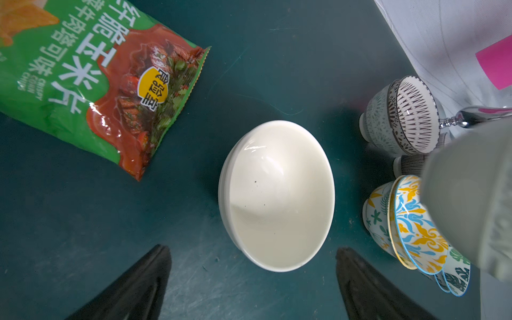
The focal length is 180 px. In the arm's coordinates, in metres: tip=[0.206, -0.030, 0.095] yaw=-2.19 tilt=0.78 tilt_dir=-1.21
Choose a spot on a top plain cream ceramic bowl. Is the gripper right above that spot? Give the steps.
Top plain cream ceramic bowl: pixel (276, 182)
Spot straight below the gripper: (209, 225)
Gap right in the picture ≈ 0.073 m
Gap up in the picture ≈ 0.039 m
Picture right, in the arm's axes = (cos(yaw), sin(yaw)) = (cos(-2.19), sin(-2.19)) = (-0.580, -0.814)
Picture up, in the arm's axes = (-sin(yaw), cos(yaw)) = (0.814, -0.580)
Move = gap right × picture right + gap up × picture up = 0.073 × (-0.580, -0.814) + 0.039 × (0.814, -0.580) = (-0.011, -0.082) m
Target = tip + move = (0.206, -0.030) + (-0.011, -0.082) = (0.195, -0.112) m
Length of the move = √((-0.011)² + (-0.082)²) = 0.083 m
Lined up (within 0.02 m)? 0.083 ≥ 0.02, so no
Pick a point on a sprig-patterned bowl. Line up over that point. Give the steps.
Sprig-patterned bowl: pixel (425, 244)
Spot straight below the gripper: (209, 225)
Gap right in the picture ≈ 0.297 m
Gap up in the picture ≈ -0.044 m
Picture right, in the arm's axes = (cos(yaw), sin(yaw)) = (cos(-2.19), sin(-2.19)) = (-0.580, -0.814)
Picture up, in the arm's axes = (-sin(yaw), cos(yaw)) = (0.814, -0.580)
Move = gap right × picture right + gap up × picture up = 0.297 × (-0.580, -0.814) + (-0.044) × (0.814, -0.580) = (-0.208, -0.216) m
Target = tip + move = (0.206, -0.030) + (-0.208, -0.216) = (-0.002, -0.246) m
Length of the move = √((-0.208)² + (-0.216)²) = 0.300 m
Lined up before the move (within 0.02 m)? 0.300 ≥ 0.02, so no
